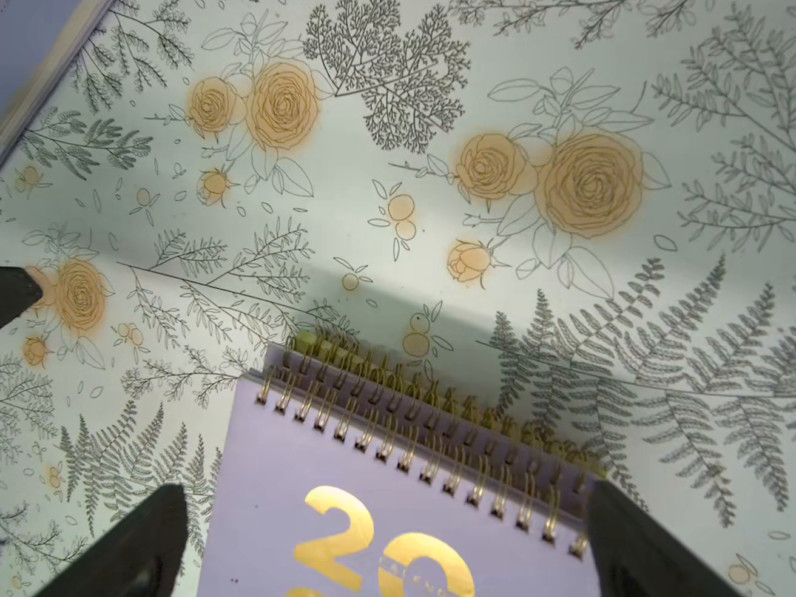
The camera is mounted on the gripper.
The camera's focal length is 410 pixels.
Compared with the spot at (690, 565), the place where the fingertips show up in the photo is higher.
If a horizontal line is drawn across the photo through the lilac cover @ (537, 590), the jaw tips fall above it.
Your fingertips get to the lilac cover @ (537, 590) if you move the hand 5.3 cm to the right, 6.3 cm down and 1.6 cm forward.
